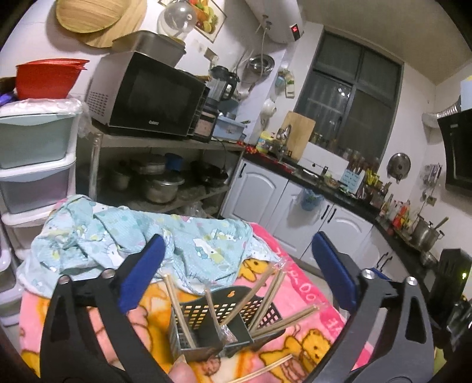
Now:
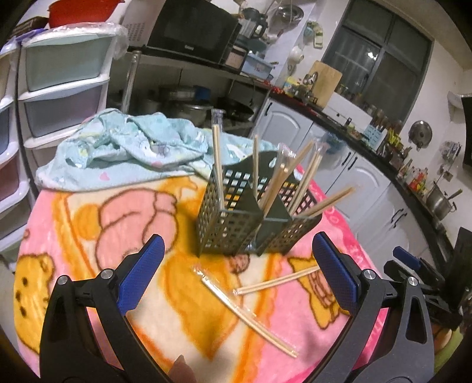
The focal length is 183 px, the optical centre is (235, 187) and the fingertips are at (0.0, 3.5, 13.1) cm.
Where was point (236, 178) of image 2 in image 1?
[197, 309]
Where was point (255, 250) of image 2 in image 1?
[225, 355]
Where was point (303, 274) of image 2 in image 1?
[274, 365]
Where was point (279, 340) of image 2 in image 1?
out of view
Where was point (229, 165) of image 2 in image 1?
[187, 301]
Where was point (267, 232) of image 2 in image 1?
[232, 348]
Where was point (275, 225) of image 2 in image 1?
[238, 345]
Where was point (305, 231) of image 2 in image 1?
[271, 339]
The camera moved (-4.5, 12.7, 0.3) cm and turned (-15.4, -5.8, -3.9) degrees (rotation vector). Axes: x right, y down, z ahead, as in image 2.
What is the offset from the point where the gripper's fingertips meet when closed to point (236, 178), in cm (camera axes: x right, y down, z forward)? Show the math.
Same point in image 1: (197, 309)
Lens distortion: too large to triangulate
Estimated depth ≈ 27.1 cm
Right of the camera = (x - centre x) × depth / focal length = (236 - 235) × 27.1 / 183 = 0.1 cm
Down from the camera = (y - centre y) × depth / focal length = (178 - 187) × 27.1 / 183 = -1.3 cm
Offset = (right, down, depth) - fingertips = (0.1, -1.3, 27.1) - (0.0, 3.5, 13.1) = (0.1, -4.8, 14.0) cm
Between the fingers? no
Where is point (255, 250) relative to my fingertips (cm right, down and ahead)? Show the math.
Same point in image 1: (225, 355)
Lens distortion: too large to triangulate
Estimated depth ≈ 29.7 cm
Right of the camera ≈ 3.3 cm
Down from the camera ≈ 10.8 cm
Offset = (right, down, depth) - fingertips = (3.3, 10.8, 29.7) - (0.0, 3.5, 13.1) = (3.3, 7.3, 16.6) cm
Between the fingers? no
